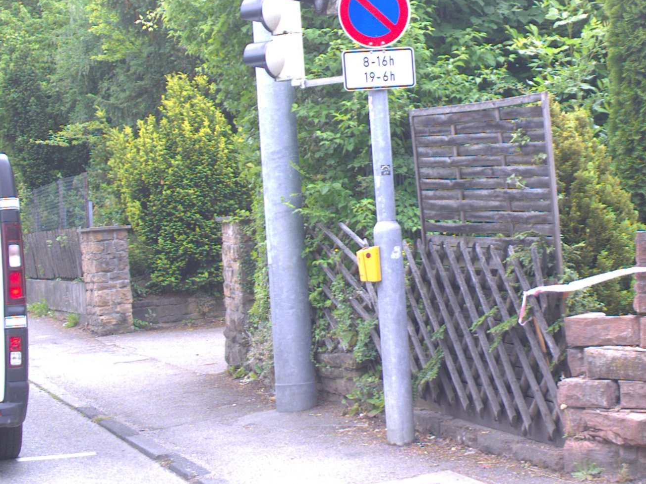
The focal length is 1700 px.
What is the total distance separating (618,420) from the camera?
315 inches

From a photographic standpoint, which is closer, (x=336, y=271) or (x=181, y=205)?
(x=336, y=271)

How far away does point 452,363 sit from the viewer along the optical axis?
9.75 metres

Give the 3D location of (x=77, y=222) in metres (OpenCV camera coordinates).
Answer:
(-3.35, -0.26, 23.25)

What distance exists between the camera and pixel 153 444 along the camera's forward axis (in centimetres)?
1095

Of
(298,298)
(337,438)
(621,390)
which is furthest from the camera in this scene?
(298,298)

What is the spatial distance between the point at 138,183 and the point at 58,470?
1117cm

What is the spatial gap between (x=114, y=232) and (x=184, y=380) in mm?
6122

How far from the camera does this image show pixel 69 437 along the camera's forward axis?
11825 millimetres

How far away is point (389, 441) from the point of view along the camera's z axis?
33.0 feet

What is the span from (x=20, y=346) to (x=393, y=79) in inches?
102

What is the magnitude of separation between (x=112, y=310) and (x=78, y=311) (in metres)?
2.69

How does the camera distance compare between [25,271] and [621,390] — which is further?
[25,271]

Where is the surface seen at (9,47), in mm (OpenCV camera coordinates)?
(-5347, -3301, 29002)

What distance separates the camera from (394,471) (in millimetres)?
9091

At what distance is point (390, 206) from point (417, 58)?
3.56 feet

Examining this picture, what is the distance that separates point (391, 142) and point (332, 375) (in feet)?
5.22

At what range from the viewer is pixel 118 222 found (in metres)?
22.4

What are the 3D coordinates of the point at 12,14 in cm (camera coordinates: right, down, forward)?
(-542, -395, 2971)

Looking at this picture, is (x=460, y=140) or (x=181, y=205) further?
(x=181, y=205)

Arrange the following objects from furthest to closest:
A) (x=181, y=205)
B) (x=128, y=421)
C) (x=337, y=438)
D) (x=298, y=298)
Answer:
(x=181, y=205)
(x=128, y=421)
(x=298, y=298)
(x=337, y=438)

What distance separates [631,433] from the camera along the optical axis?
25.9ft

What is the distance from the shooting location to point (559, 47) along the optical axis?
1212 centimetres
